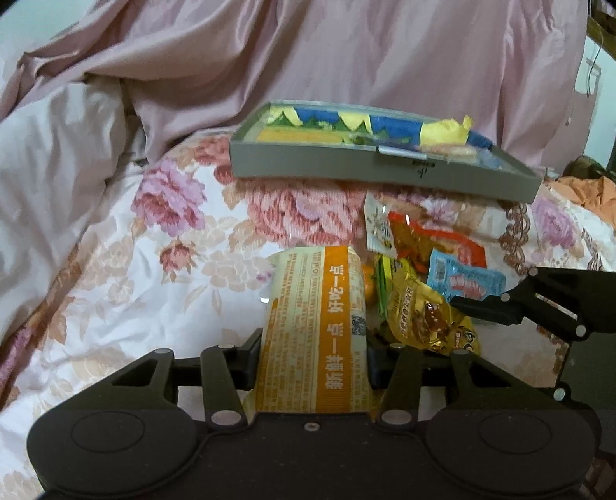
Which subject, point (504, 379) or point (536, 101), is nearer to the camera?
point (504, 379)

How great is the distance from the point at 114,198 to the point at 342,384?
37.9 centimetres

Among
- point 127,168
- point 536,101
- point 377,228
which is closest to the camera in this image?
point 377,228

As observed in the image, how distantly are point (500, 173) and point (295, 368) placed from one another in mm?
281

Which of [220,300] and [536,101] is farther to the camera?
[536,101]

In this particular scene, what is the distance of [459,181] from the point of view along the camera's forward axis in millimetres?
260

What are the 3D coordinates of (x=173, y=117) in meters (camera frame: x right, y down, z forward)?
(-0.204, -0.203, 0.374)

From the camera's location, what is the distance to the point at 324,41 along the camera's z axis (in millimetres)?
465

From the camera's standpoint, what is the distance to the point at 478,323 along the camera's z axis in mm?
235

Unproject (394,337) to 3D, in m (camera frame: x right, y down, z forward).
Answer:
(0.059, 0.059, 0.185)

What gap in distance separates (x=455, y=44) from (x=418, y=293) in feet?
1.799

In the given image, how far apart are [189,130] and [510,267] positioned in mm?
481

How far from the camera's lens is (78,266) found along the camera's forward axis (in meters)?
0.248

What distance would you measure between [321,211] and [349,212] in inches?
1.17

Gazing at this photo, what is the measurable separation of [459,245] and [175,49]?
431 millimetres

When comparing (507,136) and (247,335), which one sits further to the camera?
(507,136)

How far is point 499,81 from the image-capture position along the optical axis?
19.97 inches

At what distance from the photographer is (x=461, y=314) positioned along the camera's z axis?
7.58 inches

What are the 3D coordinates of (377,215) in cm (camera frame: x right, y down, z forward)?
(7.0, -3.5, 28.8)

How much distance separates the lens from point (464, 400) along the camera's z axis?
59mm

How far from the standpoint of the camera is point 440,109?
0.540 metres

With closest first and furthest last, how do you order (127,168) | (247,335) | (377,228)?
(247,335) → (377,228) → (127,168)

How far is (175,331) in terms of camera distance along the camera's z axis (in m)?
0.211
